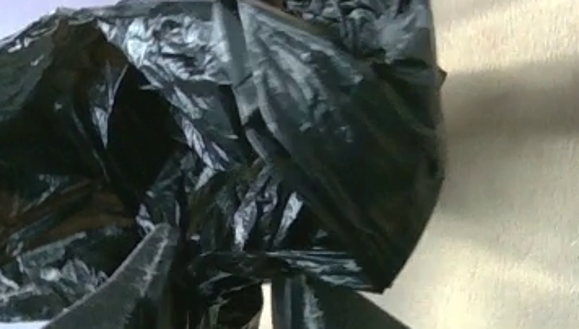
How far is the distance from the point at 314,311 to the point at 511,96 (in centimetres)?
12.0

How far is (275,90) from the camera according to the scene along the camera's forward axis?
130mm

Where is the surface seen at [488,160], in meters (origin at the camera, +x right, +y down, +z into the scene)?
(0.056, -0.001, 0.207)

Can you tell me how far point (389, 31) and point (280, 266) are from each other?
48 millimetres

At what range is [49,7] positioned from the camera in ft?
2.378

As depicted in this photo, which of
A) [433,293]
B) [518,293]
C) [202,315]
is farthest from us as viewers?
[433,293]

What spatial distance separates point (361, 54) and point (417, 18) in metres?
0.012

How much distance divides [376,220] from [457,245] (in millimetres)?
109

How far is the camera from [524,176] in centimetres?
19.2

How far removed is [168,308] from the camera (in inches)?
4.46

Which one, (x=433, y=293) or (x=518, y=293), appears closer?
(x=518, y=293)

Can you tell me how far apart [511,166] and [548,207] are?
18 millimetres

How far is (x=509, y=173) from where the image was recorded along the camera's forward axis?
0.651ft

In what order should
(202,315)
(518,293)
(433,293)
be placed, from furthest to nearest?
(433,293)
(518,293)
(202,315)

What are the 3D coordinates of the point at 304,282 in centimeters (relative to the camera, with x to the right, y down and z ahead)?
(0.2, 1.8, 10.9)

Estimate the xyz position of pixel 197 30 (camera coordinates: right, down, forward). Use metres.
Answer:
(-0.019, -0.028, 0.145)

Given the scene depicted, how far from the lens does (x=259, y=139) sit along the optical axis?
131mm

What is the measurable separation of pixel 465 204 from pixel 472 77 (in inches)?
1.53

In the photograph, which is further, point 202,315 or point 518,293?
point 518,293

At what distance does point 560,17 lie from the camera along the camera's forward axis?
0.175 metres

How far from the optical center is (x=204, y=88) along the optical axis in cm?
14.4

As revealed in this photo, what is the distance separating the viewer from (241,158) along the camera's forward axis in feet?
0.468
